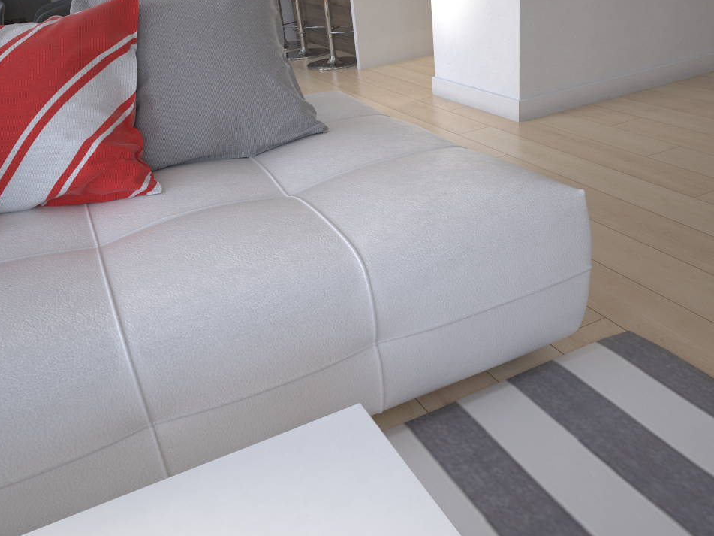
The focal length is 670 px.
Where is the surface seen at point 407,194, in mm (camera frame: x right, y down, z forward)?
(100, -146, 1319)

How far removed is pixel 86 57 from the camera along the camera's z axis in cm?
146

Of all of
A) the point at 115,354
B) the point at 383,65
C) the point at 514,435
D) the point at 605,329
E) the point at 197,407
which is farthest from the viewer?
the point at 383,65

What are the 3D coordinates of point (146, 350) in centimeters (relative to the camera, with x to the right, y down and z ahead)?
(-33, 13, 104)

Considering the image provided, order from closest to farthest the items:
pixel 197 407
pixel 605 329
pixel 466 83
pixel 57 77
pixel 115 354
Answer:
pixel 115 354 < pixel 197 407 < pixel 57 77 < pixel 605 329 < pixel 466 83

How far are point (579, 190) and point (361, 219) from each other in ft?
1.45

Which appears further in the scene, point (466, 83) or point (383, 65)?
point (383, 65)

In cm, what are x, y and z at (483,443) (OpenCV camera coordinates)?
(24, 34, 128)

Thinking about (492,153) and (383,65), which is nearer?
(492,153)

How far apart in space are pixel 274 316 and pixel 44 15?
12.6 ft

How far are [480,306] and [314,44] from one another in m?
4.89

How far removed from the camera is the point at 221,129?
1.62 m

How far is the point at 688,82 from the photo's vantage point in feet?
11.1

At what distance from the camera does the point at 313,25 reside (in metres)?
5.65

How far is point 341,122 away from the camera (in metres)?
1.86

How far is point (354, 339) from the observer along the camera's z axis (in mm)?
1188

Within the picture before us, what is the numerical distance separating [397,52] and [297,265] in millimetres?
3822

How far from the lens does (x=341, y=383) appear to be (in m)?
1.21

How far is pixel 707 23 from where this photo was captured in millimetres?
3384

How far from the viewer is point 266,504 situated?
25.1 inches

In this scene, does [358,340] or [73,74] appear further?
[73,74]

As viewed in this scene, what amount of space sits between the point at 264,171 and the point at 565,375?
83 centimetres

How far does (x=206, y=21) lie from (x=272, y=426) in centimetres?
99
